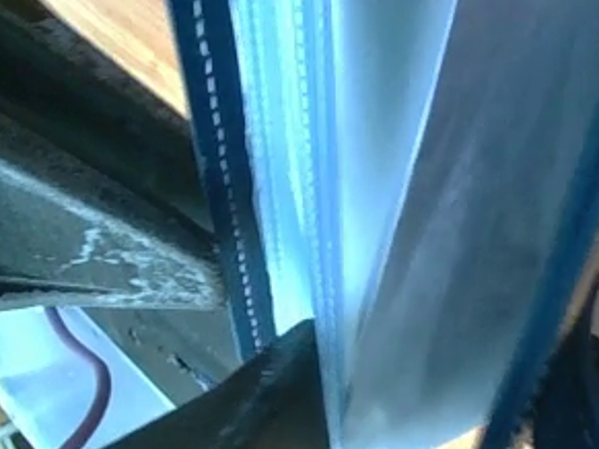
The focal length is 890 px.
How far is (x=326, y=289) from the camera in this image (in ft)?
0.368

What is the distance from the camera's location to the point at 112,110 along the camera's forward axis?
0.452 ft

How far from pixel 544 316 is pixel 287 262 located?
1.45 inches

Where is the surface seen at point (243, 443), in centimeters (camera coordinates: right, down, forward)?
(-0.6, 2.4, 10.2)

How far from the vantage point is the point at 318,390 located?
5.38 inches

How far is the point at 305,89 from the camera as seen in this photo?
0.326ft

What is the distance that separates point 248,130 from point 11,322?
0.653 meters

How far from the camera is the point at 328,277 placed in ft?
0.362

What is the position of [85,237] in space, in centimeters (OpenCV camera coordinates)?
(-2.9, 0.2, 13.4)

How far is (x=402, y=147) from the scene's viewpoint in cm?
9.7

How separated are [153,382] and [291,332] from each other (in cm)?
36.0

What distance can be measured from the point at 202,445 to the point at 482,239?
40 mm

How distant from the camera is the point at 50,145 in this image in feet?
0.422

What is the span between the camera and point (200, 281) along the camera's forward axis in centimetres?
13.8

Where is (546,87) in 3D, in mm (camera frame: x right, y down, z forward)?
(28, -15, 96)

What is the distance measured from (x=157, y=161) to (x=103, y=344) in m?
0.394

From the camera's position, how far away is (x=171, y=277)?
5.42 inches
